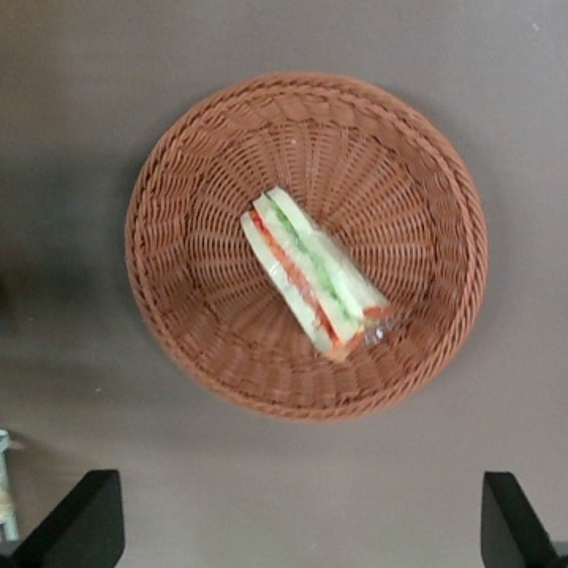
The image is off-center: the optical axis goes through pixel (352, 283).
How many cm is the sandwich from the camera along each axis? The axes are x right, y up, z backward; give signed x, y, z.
(-2.5, 0.2, -45.5)

